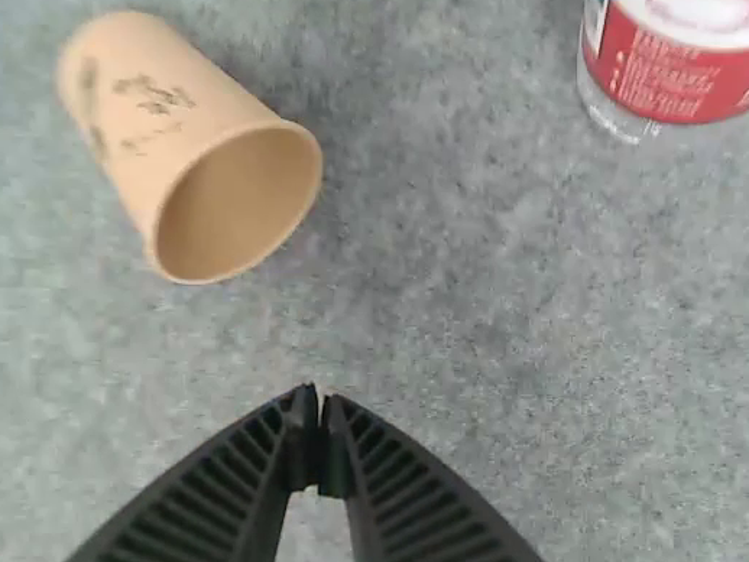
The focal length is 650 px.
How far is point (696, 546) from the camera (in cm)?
22.4
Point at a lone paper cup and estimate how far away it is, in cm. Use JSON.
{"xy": [198, 150], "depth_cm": 20.4}
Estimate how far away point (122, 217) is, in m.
0.298
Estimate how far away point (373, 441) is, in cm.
11.8
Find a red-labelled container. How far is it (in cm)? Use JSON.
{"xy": [690, 35], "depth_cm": 15.2}
